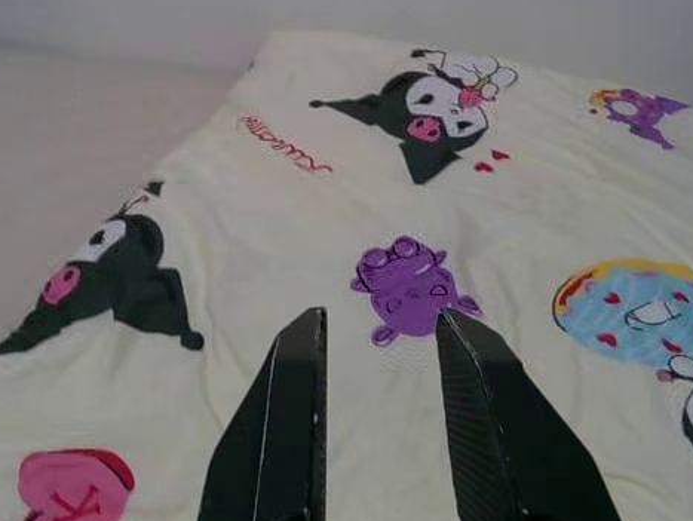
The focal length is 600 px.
Relative to the camera, the point at x=638, y=159 sits at a depth of 67.2 centimeters.
Between the point at x=310, y=77 and the point at x=567, y=288, the object deeper in the scene is the point at x=310, y=77.
Seen from the camera, the point at x=493, y=183 lies at a depth of 65.5 centimeters.
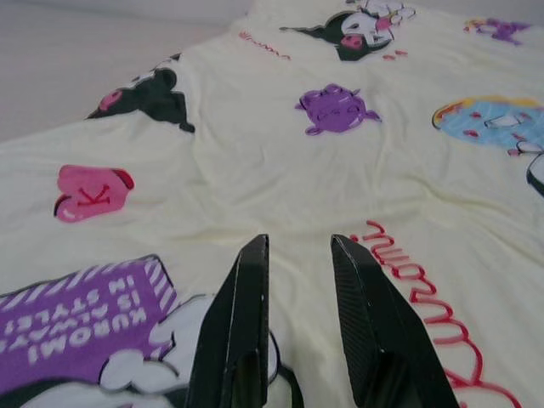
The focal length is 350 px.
Relative to the camera, the point at x=337, y=211 sits at a depth of 30.7 centimeters.
Between the point at x=349, y=31 and the point at x=416, y=218, the object deeper in the scene is the point at x=349, y=31.
Seen from the camera, the point at x=399, y=325 lies at a depth of 7.3 centimeters.
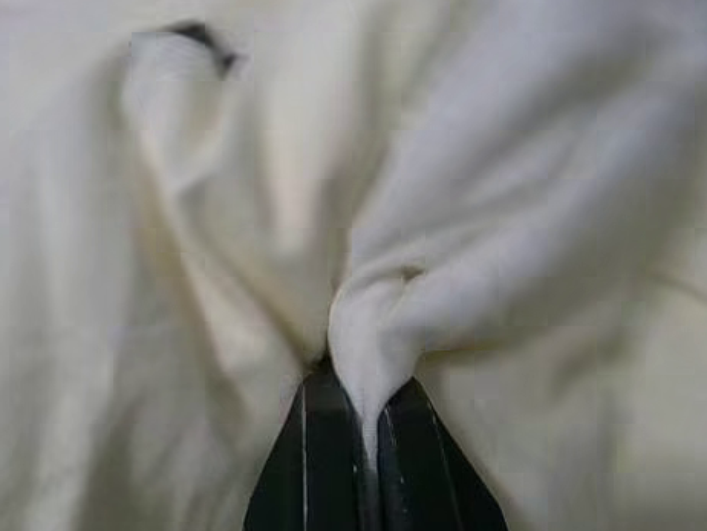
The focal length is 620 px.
Relative to the camera, the point at x=309, y=452 sits at a depth of 7.7 centimeters.
Between the point at x=190, y=74 and the point at x=250, y=447, the object deeper in the scene is the point at x=190, y=74.
Seen from the camera, the point at x=498, y=225 lies at a depth of 10.9 centimeters.
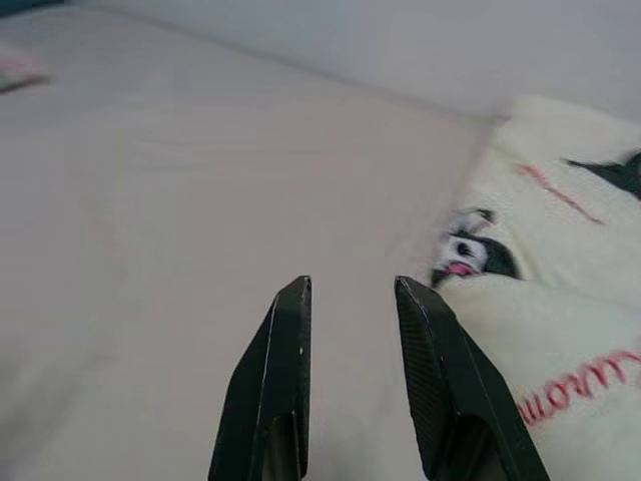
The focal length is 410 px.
Relative to the camera, the point at x=561, y=306 sits at a depth of 41.2 centimeters.
Between the point at x=487, y=427 and the point at x=83, y=343, the object deeper in the scene is the point at x=83, y=343.
Seen from the camera, the point at x=551, y=387 lies at a depth of 37.0 centimeters.
